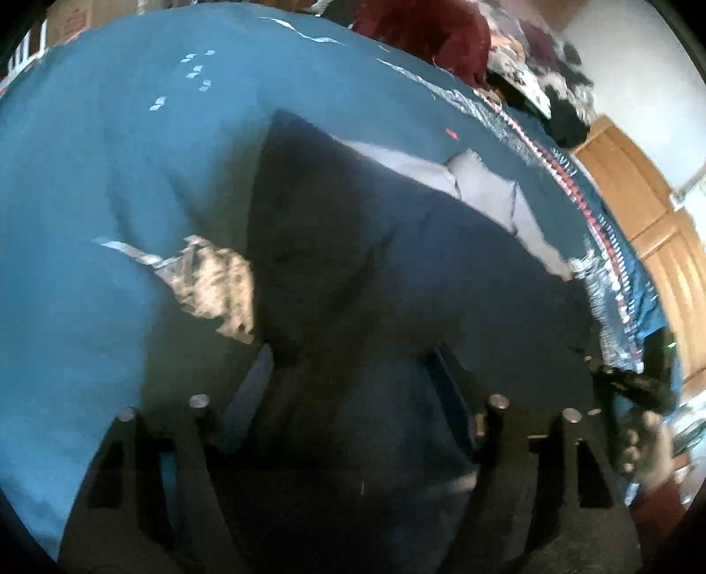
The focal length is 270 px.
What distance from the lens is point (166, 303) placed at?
0.090m

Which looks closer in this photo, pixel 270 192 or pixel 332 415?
pixel 332 415

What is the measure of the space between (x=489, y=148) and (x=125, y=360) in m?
0.537

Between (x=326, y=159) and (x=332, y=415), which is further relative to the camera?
(x=326, y=159)

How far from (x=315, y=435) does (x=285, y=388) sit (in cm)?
2.2

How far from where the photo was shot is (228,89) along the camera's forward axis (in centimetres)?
16.4

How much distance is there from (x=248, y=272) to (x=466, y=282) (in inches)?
4.92

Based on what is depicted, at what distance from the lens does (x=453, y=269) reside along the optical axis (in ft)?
0.517

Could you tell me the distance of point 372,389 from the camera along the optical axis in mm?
103

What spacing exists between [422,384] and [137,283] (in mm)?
130

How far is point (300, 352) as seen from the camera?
10.6 centimetres

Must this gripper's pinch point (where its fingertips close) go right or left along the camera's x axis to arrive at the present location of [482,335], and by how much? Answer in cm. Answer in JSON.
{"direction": "right", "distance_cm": 8.0}

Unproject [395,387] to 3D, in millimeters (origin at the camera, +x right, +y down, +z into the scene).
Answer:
(19, 44, 107)

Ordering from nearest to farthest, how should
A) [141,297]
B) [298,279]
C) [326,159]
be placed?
[141,297], [298,279], [326,159]

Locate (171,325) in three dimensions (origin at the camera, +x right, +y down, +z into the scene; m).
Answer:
(-0.069, 0.017, 0.088)

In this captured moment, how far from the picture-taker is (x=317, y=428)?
8.9 cm

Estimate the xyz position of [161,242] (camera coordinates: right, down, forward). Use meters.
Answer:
(-0.084, -0.018, 0.100)

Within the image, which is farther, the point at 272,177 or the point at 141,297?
the point at 272,177

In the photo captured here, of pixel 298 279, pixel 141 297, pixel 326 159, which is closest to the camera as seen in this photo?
pixel 141 297

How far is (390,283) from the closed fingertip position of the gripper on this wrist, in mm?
40

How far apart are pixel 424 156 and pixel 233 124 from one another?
0.600 feet

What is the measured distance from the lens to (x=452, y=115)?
40.4cm

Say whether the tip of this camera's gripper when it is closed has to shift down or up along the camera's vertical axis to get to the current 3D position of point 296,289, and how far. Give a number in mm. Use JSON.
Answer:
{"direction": "up", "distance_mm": 31}

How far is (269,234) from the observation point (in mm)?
126

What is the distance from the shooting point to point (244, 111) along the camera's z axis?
16.0 cm

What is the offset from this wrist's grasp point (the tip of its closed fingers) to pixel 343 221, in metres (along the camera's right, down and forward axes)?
(-0.003, -0.067, 0.011)

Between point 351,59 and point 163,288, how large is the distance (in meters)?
0.460
